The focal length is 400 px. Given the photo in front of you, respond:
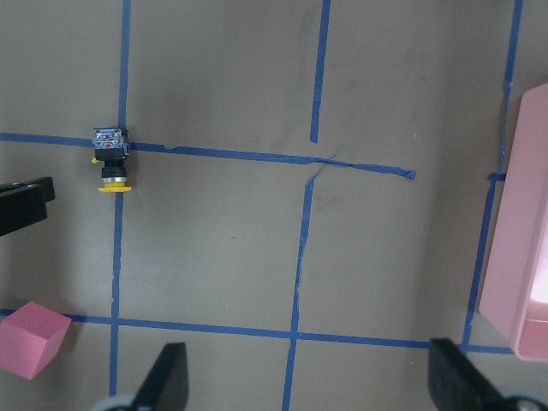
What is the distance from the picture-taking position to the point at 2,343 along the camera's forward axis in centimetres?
47.7

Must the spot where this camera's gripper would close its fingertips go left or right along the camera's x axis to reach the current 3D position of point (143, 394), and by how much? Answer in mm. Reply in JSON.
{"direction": "left", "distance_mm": 49}

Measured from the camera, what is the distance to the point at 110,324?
536mm

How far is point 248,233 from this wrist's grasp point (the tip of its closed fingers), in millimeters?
363

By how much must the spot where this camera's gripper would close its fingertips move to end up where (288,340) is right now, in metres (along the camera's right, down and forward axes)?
(0.007, 0.124, 0.380)

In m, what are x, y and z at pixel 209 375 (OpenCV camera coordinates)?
(-0.091, 0.232, 0.547)

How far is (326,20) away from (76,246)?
0.428m

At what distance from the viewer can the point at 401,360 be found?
54.5cm

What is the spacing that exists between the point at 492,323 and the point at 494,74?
31.0 cm

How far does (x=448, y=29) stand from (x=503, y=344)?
0.423 metres

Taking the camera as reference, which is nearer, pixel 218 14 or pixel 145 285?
pixel 218 14

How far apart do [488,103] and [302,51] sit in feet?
0.793

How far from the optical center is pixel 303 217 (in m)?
0.517

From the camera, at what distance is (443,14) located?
0.482 metres

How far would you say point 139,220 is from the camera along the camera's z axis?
0.517 metres

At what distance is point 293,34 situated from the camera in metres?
0.485

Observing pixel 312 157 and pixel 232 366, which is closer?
pixel 312 157

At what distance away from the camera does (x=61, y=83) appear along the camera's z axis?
49.2 cm

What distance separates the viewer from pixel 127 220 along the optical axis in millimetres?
517

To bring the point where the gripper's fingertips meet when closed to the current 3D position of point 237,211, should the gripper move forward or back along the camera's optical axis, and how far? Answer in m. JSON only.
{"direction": "forward", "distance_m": 0.355}

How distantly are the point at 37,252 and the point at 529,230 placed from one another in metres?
0.604

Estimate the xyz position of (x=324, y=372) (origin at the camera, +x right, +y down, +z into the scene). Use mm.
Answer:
(67, 229, 547)

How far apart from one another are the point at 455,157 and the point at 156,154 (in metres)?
0.381

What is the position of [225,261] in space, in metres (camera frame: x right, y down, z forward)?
(-0.065, 0.072, 0.525)
